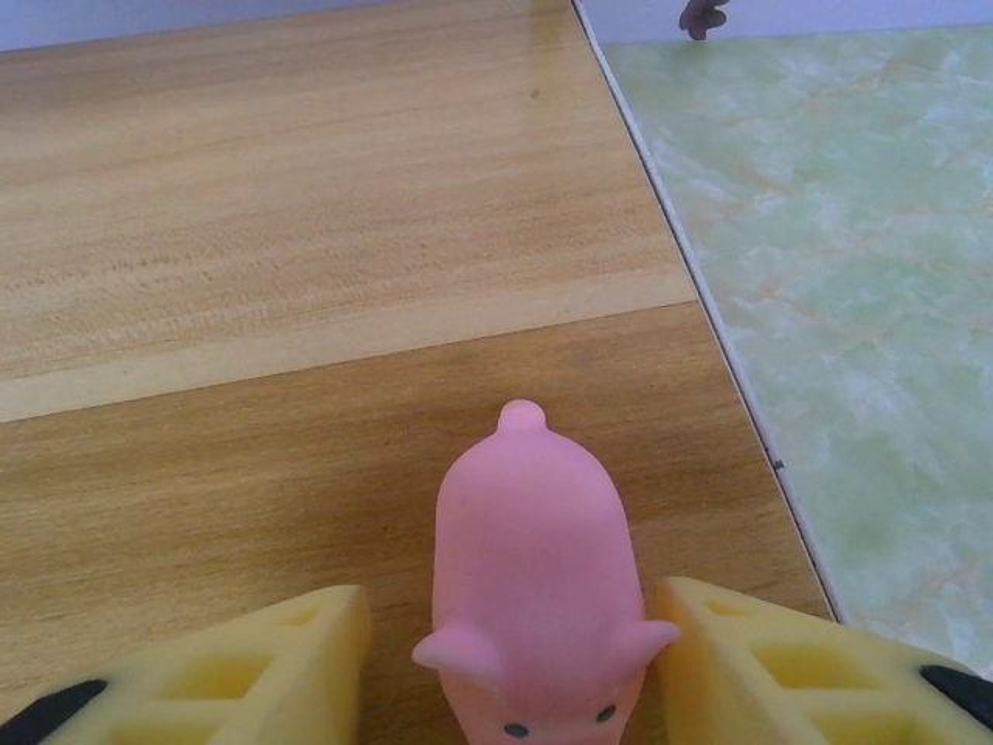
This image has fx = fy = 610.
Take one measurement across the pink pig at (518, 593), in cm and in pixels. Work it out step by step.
True span ≈ 3.1 cm
Opposite edges: (429, 633), (631, 543)
Apparent span = √((631 − 429)² + (633 − 543)²) = 221 px
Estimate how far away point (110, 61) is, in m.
0.16
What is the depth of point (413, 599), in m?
0.10
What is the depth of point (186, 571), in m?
0.10
